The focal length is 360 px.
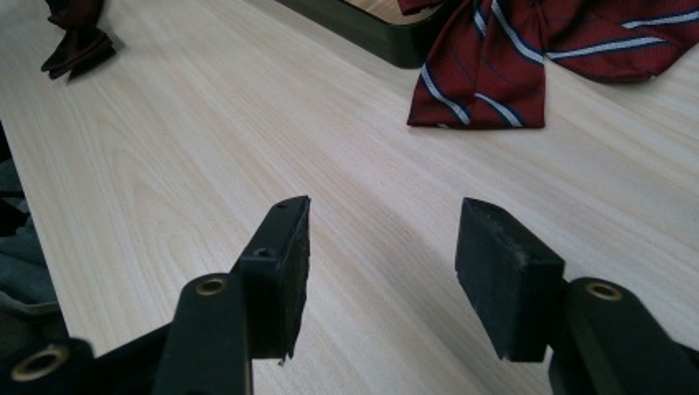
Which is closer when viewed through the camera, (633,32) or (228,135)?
(633,32)

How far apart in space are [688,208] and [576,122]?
0.176ft

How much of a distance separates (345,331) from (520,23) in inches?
6.90

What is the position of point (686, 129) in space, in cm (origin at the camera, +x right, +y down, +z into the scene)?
(14.2, -2.9, 14.9)

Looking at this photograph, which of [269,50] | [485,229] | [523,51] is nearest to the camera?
[485,229]

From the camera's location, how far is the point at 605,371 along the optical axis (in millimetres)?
49

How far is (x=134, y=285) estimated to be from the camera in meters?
0.191

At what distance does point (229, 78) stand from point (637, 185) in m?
0.234

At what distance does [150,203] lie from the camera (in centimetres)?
21.4

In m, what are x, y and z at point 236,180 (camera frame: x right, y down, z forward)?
(-0.064, -0.010, 0.203)

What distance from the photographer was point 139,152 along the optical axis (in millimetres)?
236

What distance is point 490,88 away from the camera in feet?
0.590

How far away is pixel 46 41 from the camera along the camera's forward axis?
34.3cm

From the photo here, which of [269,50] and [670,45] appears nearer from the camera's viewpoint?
[670,45]

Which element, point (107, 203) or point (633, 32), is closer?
point (633, 32)

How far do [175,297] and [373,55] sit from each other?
17.4 cm

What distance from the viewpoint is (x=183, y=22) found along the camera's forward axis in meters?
0.288

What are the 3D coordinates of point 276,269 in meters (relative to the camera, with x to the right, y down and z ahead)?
(-0.014, 0.014, 0.071)

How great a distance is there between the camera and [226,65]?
0.250 meters

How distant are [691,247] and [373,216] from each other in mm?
121

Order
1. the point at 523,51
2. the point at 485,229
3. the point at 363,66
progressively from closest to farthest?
the point at 485,229, the point at 523,51, the point at 363,66

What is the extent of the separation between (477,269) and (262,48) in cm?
22.0

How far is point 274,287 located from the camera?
2.82 inches
